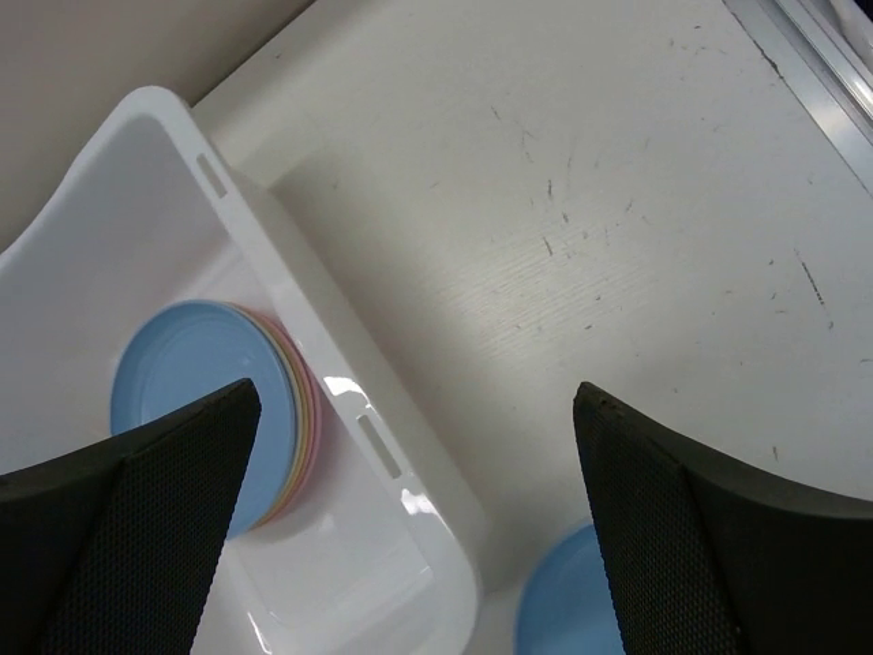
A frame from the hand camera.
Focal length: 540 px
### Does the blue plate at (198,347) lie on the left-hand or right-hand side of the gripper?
left

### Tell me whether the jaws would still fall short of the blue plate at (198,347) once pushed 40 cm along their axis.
nope

